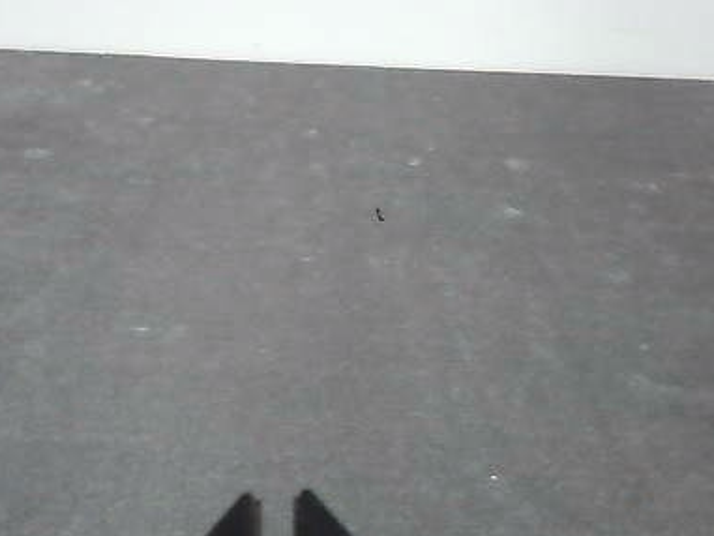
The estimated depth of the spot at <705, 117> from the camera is 66.5 centimeters.
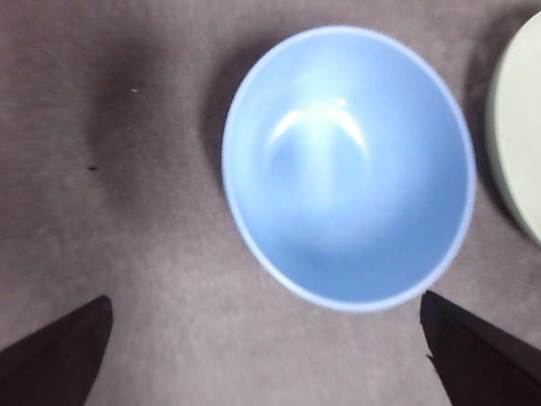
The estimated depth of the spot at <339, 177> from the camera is 25.6 centimeters.
